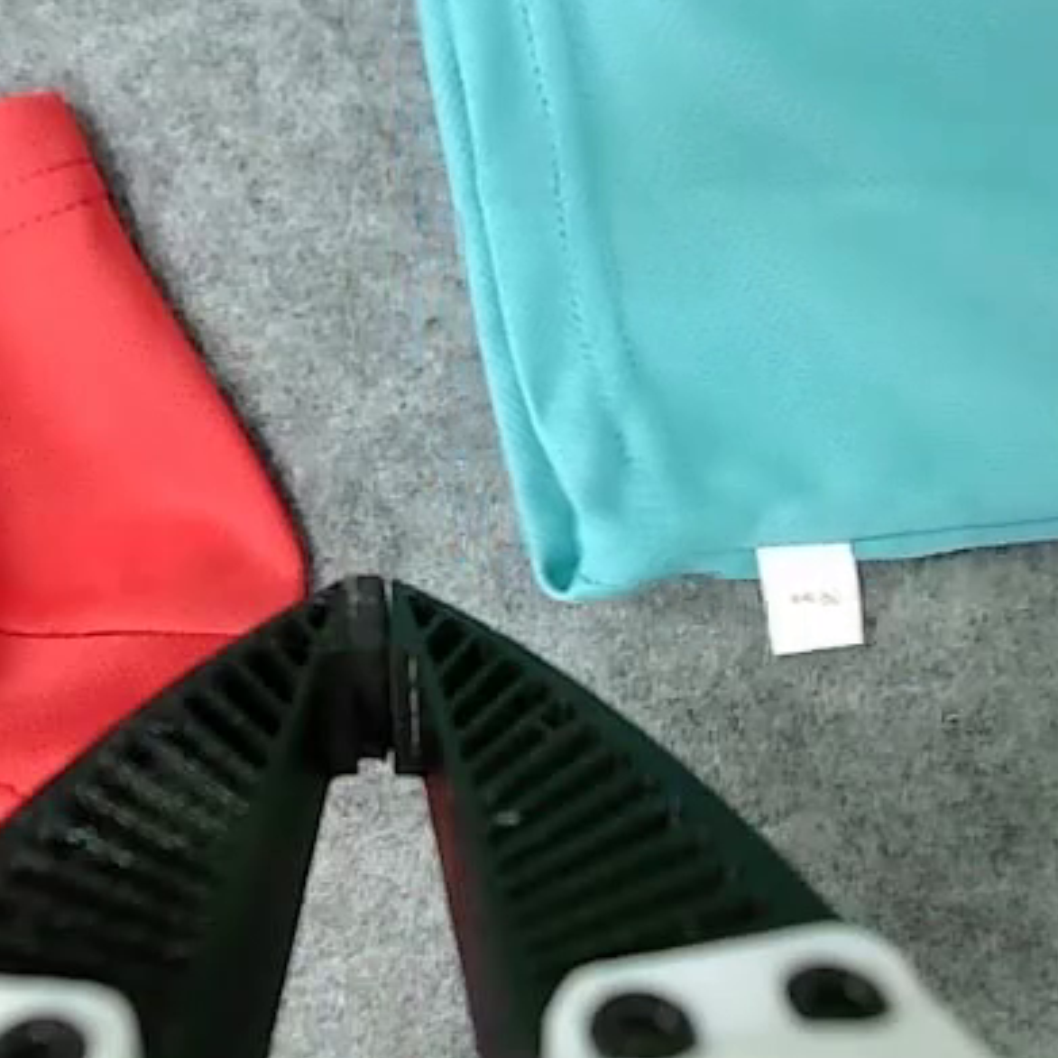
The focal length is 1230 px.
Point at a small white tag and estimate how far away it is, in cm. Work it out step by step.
Pixel: (810, 583)
Opposite edges: (805, 548), (818, 648)
Size in pixels = sqrt((818 - 805)^2 + (648 - 548)^2) = 101 px
Actual size ≈ 1.8 cm
Distance from the camera = focal length * actual size / size in pixels = 1230 * 1.8 / 101 = 21.9 cm
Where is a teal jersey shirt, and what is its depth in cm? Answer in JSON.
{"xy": [888, 115], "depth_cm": 19.9}
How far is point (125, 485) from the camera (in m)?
0.205
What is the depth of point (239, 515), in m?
0.205
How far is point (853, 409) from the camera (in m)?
0.207
